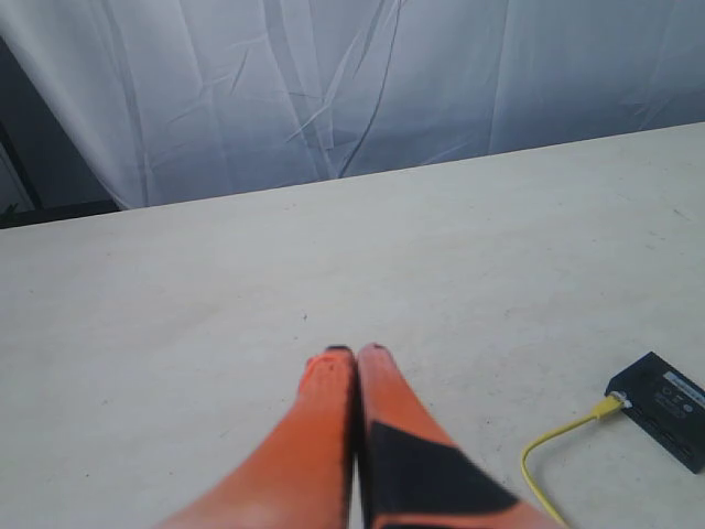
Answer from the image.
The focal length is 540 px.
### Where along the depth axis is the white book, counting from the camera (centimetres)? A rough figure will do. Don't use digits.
Not in view.

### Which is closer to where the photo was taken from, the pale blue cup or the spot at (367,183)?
No pale blue cup visible.

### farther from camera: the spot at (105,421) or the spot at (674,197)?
The spot at (674,197).

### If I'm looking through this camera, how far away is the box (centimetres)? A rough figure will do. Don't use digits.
Forty-three centimetres.

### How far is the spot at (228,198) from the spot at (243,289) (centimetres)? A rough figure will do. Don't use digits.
Seventeen centimetres.

